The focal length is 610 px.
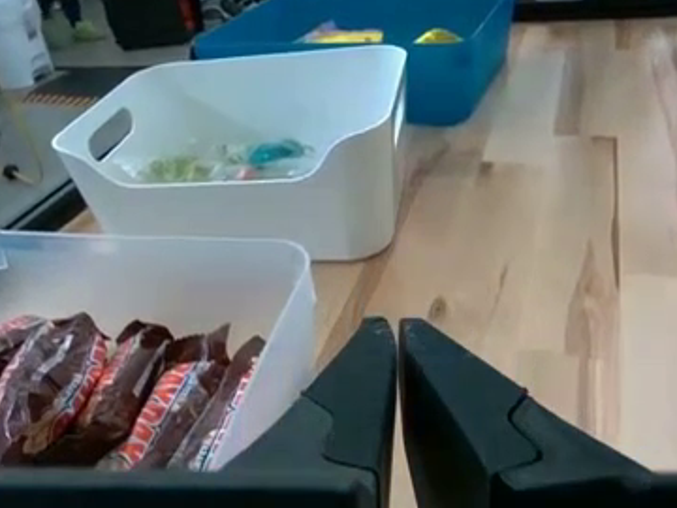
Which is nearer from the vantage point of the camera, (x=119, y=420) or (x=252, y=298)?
(x=119, y=420)

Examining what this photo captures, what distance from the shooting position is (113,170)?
39.1 centimetres

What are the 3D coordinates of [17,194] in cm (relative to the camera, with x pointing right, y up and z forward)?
(-133.8, 24.8, 252.4)

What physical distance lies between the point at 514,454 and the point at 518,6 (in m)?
0.68

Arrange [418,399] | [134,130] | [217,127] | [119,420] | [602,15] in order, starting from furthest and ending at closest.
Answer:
1. [602,15]
2. [217,127]
3. [134,130]
4. [119,420]
5. [418,399]

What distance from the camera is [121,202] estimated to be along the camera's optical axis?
34.4 cm

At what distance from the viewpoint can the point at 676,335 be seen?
0.883 ft

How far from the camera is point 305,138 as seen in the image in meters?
0.44

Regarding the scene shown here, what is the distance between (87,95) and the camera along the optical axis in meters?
3.46

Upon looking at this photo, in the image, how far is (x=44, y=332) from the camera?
0.26 metres

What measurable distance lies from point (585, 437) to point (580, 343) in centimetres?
22.6

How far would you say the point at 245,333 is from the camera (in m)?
0.28

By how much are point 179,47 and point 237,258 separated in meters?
4.04

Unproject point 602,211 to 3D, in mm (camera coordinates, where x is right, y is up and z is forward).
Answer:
(154, 25, 352)

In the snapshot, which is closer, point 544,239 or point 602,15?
point 544,239

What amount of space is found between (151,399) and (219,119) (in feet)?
0.85

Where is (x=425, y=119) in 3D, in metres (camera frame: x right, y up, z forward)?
(0.069, 0.106, 0.477)

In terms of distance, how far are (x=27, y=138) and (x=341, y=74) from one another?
10.131 ft

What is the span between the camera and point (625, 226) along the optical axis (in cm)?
33.8

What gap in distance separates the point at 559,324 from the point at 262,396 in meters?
0.15

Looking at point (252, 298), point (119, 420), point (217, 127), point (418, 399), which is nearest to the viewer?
point (418, 399)

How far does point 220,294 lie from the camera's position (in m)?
0.27

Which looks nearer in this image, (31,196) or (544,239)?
(544,239)
